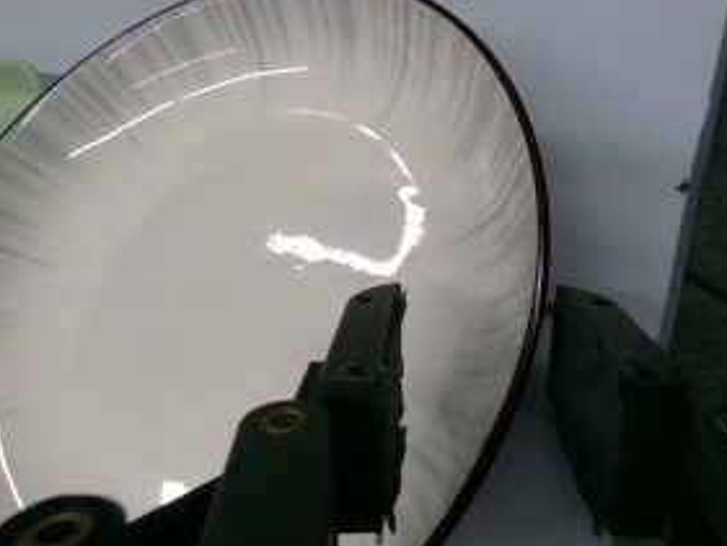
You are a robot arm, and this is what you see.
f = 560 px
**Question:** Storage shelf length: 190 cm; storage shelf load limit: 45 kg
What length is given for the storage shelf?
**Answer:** 190 cm

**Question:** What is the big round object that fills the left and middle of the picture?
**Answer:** A glossy plate

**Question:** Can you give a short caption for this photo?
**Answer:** Gripper poised over a dark-rimmed plate

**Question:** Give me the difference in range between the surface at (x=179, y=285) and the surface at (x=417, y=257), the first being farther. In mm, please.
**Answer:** 31 millimeters

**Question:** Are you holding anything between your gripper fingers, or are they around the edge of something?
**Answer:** Nothing held; fingers straddle the plate's rim

